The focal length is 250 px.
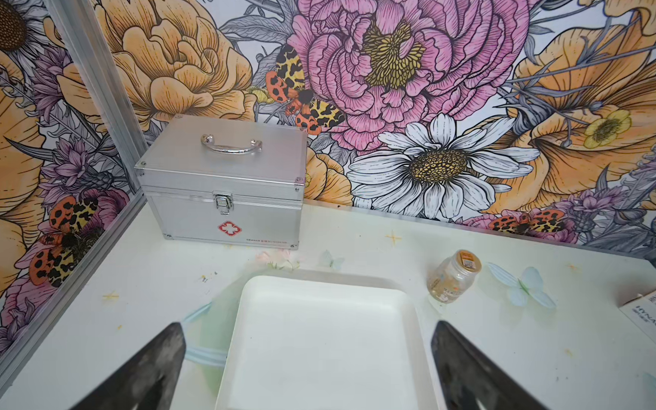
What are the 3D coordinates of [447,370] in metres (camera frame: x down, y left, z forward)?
(0.054, -0.041, 0.092)

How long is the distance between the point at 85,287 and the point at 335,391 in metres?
0.413

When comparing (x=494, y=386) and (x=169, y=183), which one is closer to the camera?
(x=494, y=386)

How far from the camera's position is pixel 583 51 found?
1.217ft

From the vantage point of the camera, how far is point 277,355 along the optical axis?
14.48 inches

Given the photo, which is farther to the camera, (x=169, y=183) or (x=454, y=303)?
(x=454, y=303)

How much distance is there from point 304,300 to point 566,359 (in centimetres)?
43.1

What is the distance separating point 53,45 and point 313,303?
21.55 inches

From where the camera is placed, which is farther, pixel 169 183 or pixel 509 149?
pixel 509 149

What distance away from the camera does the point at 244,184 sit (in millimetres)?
373

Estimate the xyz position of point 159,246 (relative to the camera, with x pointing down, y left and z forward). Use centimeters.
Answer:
(7.1, 31.1, 44.8)

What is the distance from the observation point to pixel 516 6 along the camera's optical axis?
0.340 metres

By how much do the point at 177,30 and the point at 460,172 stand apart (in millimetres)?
564

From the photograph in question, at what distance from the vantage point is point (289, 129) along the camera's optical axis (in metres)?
0.470

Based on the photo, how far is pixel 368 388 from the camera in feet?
1.195

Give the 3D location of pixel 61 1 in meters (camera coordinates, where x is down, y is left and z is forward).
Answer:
(-0.279, 0.390, 0.331)

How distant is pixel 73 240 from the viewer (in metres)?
0.429

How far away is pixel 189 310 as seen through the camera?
0.387 meters

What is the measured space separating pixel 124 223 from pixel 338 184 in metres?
0.452

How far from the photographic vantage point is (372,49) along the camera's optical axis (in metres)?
0.386

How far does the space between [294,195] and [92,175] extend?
1.317ft

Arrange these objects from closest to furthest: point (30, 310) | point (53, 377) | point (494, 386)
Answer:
point (494, 386), point (53, 377), point (30, 310)

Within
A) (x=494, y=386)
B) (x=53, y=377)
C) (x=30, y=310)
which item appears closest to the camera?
(x=494, y=386)
